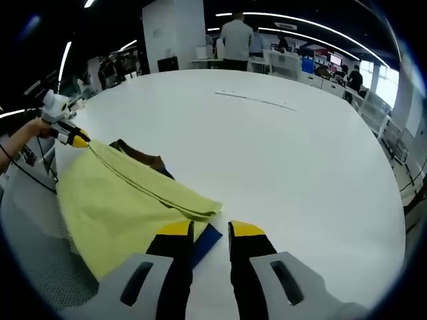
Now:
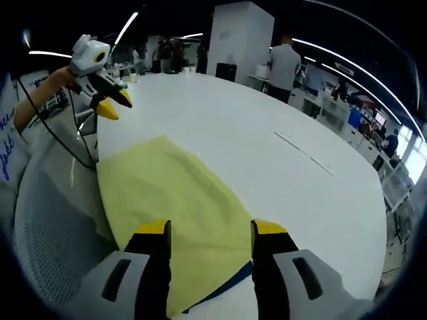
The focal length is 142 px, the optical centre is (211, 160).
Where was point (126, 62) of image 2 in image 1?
[74, 94]
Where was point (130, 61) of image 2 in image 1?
[77, 91]
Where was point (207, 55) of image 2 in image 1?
[146, 57]
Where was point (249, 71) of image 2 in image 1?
[190, 57]
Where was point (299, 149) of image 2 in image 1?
[247, 97]
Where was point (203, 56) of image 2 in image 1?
[144, 59]
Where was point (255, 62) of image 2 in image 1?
[193, 47]
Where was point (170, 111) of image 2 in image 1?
[113, 114]
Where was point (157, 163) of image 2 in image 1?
[100, 159]
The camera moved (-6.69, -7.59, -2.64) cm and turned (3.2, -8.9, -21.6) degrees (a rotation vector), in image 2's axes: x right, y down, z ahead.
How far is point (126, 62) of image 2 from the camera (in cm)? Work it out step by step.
Match in image 1: (74, 94)
Lens distortion: too large to triangulate
Depth by eye ≈ 371.1 cm
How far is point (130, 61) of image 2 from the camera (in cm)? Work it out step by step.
Match in image 1: (77, 91)
Lens distortion: too large to triangulate
Depth by eye ≈ 374.9 cm
